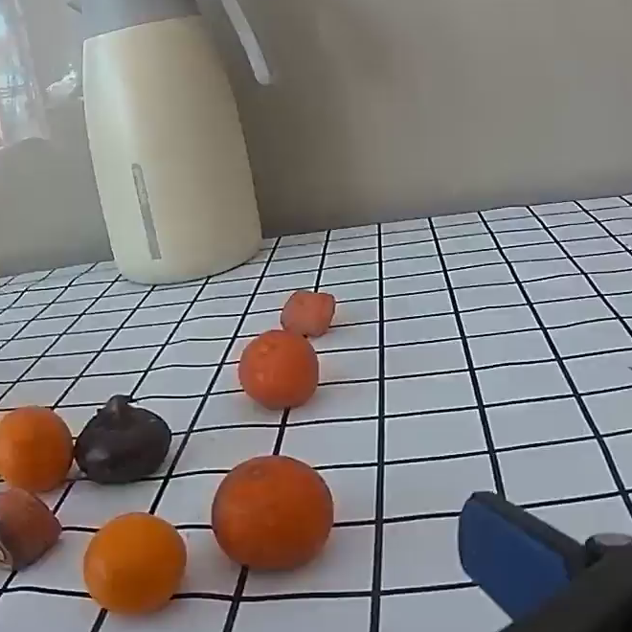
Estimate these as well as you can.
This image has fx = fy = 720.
[request] With two side-by-side cameras at this spot, which would have the smaller pixel offset between views: the cream thermos jug or the dark wrinkled fruit seen at (x=123, y=444)?
1) the cream thermos jug
2) the dark wrinkled fruit
[reply] 1) the cream thermos jug
[request] If someone said the dark wrinkled fruit seen at (x=123, y=444) is nearer the camera than the cream thermos jug, would they be right or wrong?
1) wrong
2) right
[reply] 2) right
